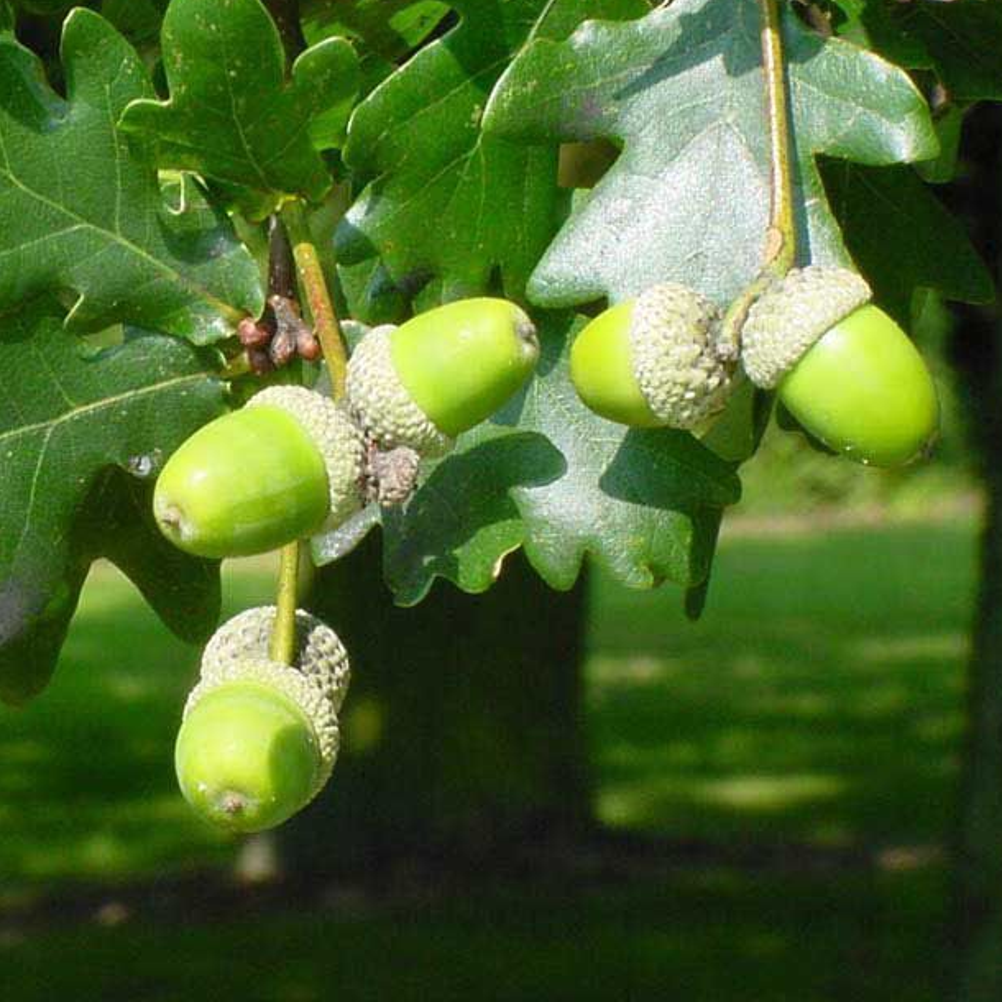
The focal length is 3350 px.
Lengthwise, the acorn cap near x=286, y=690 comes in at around 18 millimetres.
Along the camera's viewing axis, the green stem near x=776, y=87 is 437 millimetres out.
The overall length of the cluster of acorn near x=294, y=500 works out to 71 millimetres.
